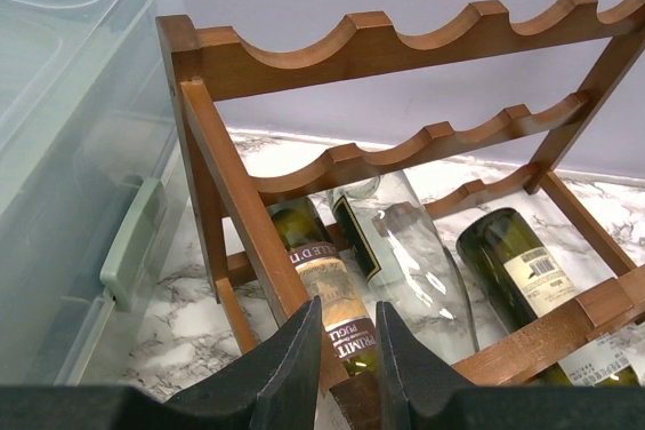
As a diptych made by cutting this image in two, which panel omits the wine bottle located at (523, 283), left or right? left
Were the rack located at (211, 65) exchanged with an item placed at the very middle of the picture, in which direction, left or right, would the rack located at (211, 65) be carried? right
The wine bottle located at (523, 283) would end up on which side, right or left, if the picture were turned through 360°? right
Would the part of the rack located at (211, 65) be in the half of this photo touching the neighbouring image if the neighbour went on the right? no
